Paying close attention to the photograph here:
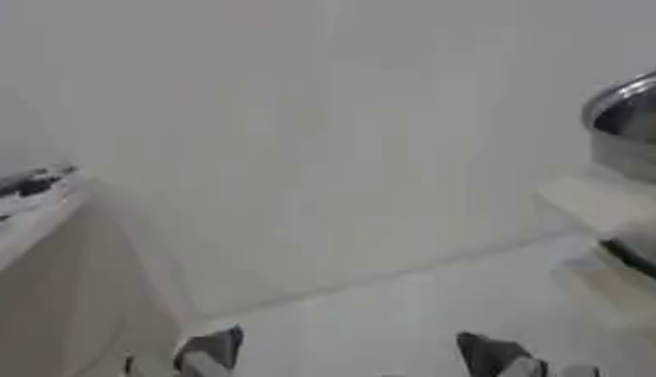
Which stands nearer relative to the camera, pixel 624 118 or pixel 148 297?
pixel 624 118

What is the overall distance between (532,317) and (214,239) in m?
0.375

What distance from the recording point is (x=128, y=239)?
68.2 cm

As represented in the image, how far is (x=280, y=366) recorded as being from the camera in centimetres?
57.8

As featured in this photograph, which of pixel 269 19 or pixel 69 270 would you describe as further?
pixel 69 270

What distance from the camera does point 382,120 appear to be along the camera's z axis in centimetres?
64.5

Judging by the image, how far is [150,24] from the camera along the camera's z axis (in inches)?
24.07

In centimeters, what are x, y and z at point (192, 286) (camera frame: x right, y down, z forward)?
(-17.2, 12.5, 70.2)

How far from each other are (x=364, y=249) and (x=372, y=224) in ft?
0.115

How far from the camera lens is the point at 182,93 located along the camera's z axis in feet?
2.078

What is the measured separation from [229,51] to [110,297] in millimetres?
346

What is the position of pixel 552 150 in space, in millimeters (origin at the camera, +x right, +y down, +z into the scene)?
(265, -44, 657)

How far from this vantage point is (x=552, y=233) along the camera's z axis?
688 mm

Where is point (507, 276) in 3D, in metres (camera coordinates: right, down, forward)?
(0.203, 0.100, 0.626)

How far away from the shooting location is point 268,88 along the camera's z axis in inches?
24.94

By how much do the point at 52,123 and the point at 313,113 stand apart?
302 mm

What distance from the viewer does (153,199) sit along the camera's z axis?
2.193 feet

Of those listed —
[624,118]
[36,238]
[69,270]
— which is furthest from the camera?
[69,270]

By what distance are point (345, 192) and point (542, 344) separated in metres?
0.278

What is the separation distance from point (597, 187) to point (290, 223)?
42.5 centimetres

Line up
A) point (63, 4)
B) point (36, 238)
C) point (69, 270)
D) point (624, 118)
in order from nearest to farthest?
point (624, 118) < point (36, 238) < point (63, 4) < point (69, 270)

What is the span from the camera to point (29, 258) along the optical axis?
0.681 meters

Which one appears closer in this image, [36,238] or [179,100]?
[36,238]
